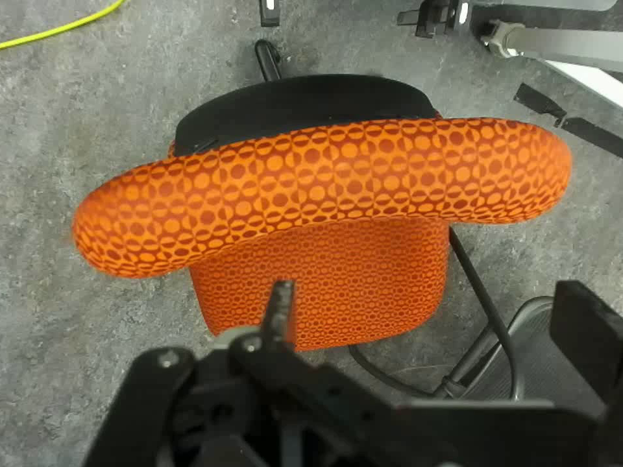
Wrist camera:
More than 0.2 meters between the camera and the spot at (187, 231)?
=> Yes
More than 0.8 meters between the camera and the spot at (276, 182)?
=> No
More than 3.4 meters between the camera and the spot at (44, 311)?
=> No
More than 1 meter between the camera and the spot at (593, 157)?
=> Yes
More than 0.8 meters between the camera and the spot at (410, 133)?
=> No
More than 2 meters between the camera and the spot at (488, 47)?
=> No
